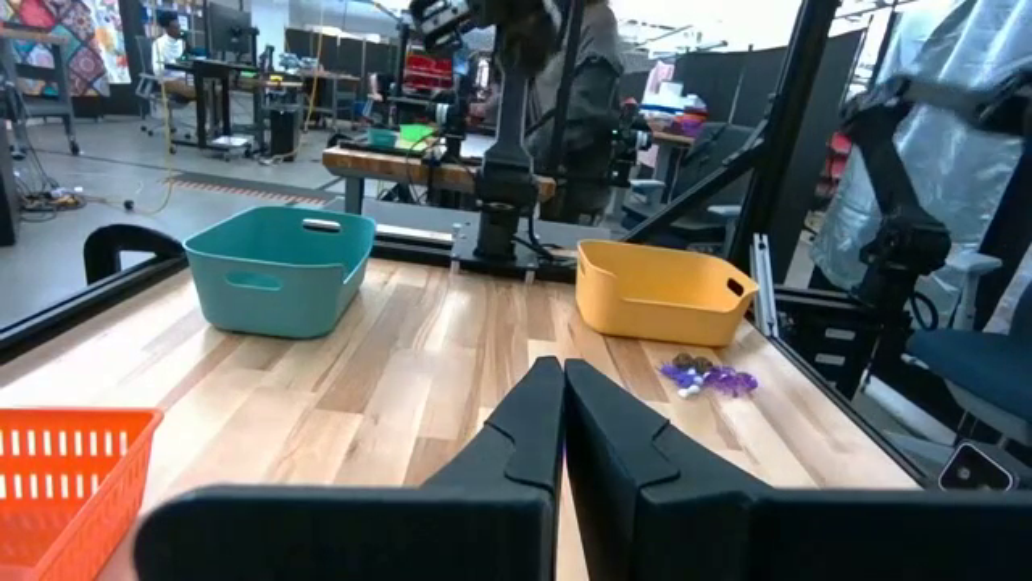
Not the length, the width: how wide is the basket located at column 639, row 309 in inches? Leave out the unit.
7.9

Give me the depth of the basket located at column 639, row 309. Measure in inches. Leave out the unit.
23.5

